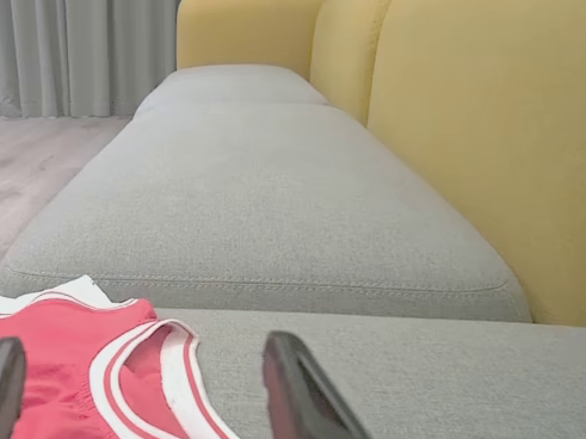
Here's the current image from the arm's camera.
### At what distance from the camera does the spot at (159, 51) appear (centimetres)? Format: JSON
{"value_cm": 364.5}

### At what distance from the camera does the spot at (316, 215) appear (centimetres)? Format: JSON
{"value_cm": 68.7}

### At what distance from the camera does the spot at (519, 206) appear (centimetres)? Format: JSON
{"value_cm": 74.1}

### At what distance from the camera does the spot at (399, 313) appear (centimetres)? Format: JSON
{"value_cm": 58.6}

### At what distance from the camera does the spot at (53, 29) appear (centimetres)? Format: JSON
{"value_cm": 354.0}

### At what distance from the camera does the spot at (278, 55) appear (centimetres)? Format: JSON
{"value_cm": 279.9}

